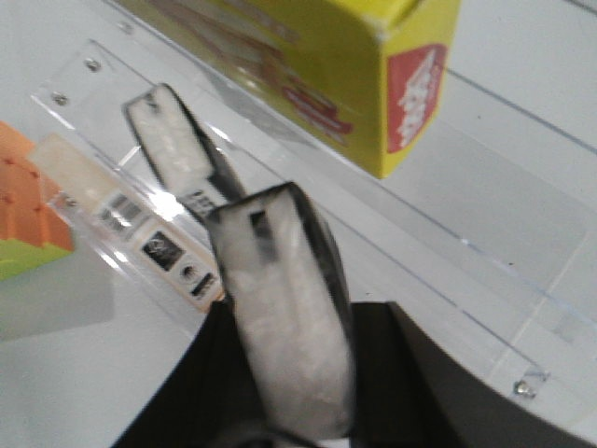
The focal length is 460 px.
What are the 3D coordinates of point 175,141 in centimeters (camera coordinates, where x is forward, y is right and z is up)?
(20.3, -5.3, 3.2)

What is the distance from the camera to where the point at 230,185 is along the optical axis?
216mm

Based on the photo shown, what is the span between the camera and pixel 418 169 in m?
0.345

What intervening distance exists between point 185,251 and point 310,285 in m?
0.172

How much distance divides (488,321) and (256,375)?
25.3 cm

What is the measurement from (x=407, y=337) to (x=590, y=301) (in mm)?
265

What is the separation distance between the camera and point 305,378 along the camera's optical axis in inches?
3.52

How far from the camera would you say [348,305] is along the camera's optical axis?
99mm

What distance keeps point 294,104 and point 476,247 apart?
20.3 cm

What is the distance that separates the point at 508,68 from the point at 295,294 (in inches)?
13.52

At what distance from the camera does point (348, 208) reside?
13.47 inches

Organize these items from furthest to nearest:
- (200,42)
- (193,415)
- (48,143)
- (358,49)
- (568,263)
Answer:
(568,263) > (48,143) > (200,42) > (358,49) > (193,415)

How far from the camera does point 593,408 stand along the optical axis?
0.915ft

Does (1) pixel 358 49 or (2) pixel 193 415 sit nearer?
(2) pixel 193 415

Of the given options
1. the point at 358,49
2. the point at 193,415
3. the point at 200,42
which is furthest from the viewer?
the point at 200,42

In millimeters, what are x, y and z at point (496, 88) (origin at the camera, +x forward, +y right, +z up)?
(359, 156, 97)

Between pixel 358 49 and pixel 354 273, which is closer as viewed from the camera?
pixel 358 49

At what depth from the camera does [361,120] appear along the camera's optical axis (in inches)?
5.90

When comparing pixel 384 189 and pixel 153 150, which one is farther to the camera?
pixel 384 189

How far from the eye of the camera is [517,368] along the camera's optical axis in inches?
11.50

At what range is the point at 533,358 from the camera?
293mm

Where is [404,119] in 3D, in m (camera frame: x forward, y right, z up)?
(0.153, 0.036, 0.031)
